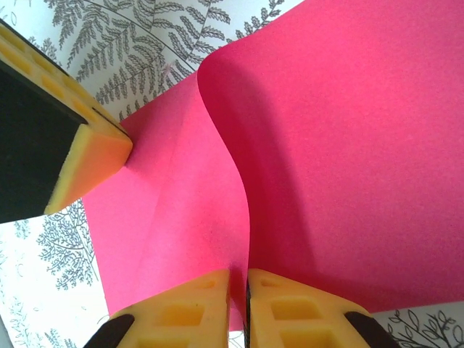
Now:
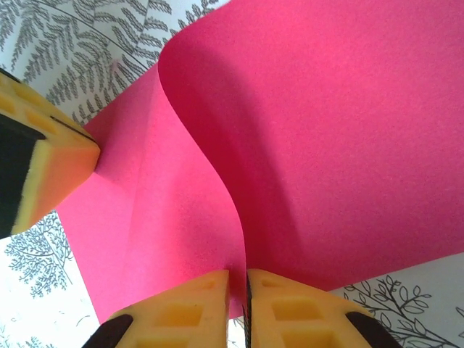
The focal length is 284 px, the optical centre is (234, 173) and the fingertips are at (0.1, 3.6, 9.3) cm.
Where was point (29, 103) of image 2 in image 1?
[75, 93]
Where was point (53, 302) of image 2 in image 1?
[77, 297]
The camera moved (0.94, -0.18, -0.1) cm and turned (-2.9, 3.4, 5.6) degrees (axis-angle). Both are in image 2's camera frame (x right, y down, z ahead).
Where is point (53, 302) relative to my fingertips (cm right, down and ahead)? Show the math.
Same point in image 1: (77, 297)
Lens distortion: small
With the camera's turn undone = (77, 297) rotated by (2.9, -3.4, -5.6) degrees = (71, 300)
Shift in x = 71 - 53 = 18 px
Pixels from centre = 71 - 234 = -163 px
Depth = (focal length × move right - pixels from centre × move ahead) / shift = (284 × 0.94 - (-163) × (-0.1)) / 18 = (266.96 - 16.3) / 18 = 250.66 / 18 = 13.9 cm
Right of the camera ≈ -9.0 cm
Down from the camera ≈ 6.4 cm
From the fingertips = (right, down, depth) - fingertips = (-9.0, 6.4, 13.9) - (0.1, 3.6, 9.3) = (-9.1, 2.8, 4.6) cm
Would the fingertips close on that exact spot? no
